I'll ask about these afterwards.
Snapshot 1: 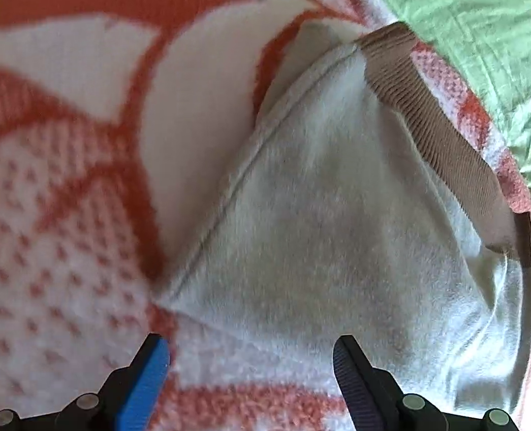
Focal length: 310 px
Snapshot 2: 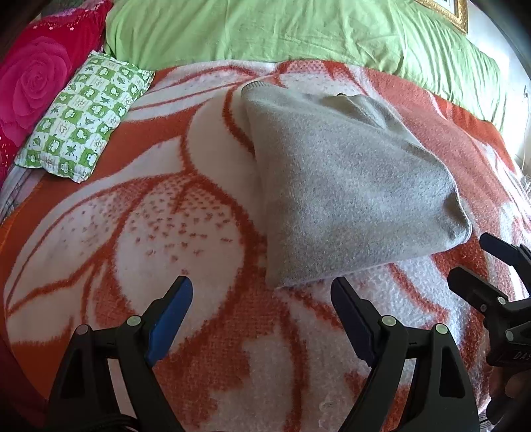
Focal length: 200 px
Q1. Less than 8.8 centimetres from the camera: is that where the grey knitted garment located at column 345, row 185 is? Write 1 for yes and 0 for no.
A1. 0

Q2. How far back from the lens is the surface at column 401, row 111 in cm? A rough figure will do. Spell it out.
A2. thirty-three centimetres

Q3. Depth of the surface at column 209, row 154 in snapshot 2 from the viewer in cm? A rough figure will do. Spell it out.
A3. twenty-six centimetres

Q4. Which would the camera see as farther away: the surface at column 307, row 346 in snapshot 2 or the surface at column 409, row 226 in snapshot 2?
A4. the surface at column 409, row 226 in snapshot 2

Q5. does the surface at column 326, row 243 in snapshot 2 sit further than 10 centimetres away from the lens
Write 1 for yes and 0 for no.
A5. 1

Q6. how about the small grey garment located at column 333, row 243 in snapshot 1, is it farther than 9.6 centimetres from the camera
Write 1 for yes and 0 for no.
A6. 1

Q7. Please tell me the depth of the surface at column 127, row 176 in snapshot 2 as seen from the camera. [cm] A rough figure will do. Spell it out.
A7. twenty-five centimetres

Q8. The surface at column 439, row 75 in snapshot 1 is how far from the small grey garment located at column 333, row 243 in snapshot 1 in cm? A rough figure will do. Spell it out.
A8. thirty-two centimetres

